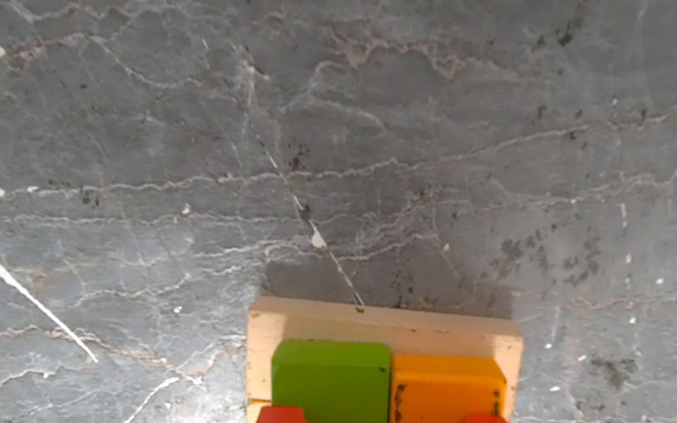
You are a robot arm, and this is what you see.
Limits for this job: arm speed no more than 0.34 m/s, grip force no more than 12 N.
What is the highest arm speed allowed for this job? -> 0.34 m/s
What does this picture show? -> A light wooden piece holding green and orange blocks, with bits of red at the bottom edge, on a grey marbled surface.
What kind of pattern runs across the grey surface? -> Pale, marble-like veins
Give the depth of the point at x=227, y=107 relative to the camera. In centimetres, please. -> Depth: 15.3 centimeters.
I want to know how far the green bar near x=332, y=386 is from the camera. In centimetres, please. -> Roughly 12.7 centimeters.
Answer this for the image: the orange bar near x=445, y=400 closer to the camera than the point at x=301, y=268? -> yes
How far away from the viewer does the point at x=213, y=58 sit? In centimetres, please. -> I'd estimate 15.1 centimeters.
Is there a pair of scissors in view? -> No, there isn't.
